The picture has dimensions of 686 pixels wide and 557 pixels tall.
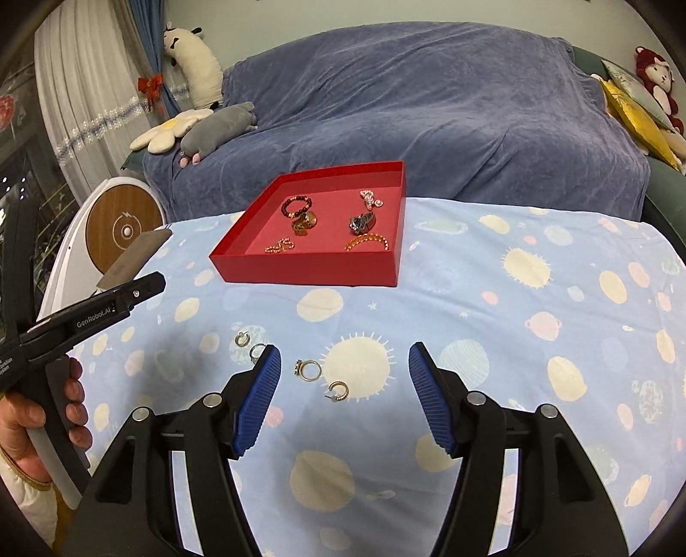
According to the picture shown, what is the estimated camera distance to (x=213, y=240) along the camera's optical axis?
444mm

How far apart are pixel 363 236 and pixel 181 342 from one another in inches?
10.85

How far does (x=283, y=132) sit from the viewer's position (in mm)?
960

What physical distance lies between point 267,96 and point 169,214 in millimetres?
837

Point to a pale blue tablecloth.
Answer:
[493,326]

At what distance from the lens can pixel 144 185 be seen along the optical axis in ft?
3.11

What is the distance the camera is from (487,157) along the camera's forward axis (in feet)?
2.10

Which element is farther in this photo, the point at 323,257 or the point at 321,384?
the point at 323,257

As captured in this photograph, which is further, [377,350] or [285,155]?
[285,155]

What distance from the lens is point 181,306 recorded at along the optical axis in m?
0.33

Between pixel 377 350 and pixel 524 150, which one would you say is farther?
pixel 524 150

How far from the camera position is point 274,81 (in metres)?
1.14

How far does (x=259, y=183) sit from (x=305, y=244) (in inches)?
26.23

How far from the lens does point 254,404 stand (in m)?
0.08

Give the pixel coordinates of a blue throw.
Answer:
(429,112)

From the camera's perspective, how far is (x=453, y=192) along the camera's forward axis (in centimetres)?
71.9

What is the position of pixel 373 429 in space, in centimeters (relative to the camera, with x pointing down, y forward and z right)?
(11.8, 18.0, 2.3)

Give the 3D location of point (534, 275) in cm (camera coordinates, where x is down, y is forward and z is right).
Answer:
(-0.3, 24.4, 21.8)

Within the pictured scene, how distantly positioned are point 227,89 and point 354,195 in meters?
1.50
